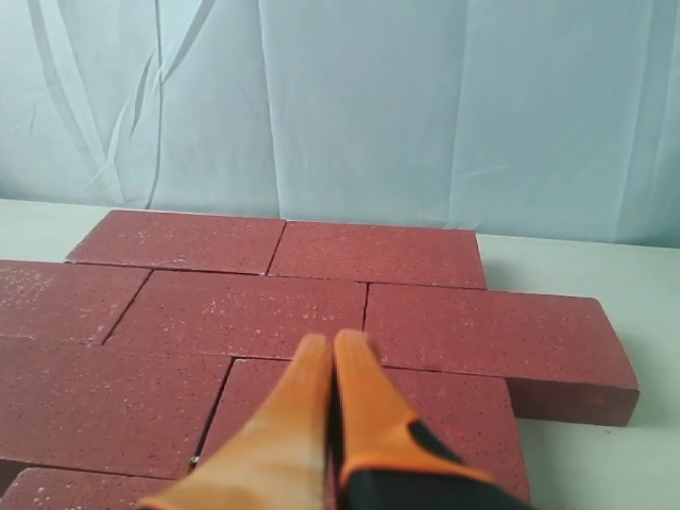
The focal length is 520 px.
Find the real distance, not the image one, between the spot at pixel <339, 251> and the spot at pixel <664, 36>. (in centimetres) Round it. 44cm
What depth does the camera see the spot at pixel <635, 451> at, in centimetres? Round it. 45cm
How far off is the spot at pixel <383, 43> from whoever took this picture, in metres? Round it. 0.64m
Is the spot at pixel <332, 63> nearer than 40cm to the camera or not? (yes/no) no
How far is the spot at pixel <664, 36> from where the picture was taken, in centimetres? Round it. 59cm
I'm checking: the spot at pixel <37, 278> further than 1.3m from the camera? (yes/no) no
